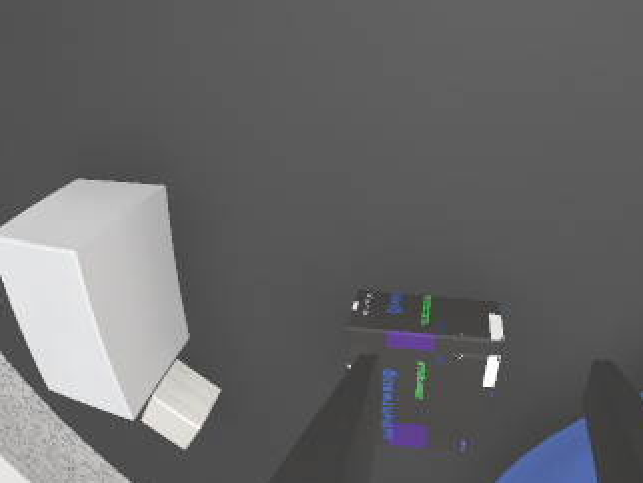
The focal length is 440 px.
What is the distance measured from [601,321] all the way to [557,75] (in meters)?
0.105

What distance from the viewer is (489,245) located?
0.517 feet

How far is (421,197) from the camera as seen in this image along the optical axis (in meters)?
0.158

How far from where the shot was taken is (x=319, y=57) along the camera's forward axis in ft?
0.479

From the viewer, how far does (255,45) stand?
0.150 m

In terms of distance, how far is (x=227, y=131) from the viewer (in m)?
0.168

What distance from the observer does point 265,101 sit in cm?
15.8

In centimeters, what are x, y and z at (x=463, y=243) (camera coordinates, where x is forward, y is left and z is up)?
(16.0, -5.3, 0.0)

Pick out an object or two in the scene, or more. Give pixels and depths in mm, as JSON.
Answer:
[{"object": "block", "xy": [97, 291], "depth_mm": 148}, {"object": "box", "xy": [429, 365], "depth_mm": 157}, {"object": "cube", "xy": [181, 403], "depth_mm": 214}]

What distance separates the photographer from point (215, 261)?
19.6 cm

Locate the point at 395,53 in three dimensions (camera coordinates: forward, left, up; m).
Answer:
(0.138, -0.021, 0.063)

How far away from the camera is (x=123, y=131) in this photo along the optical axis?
181 millimetres
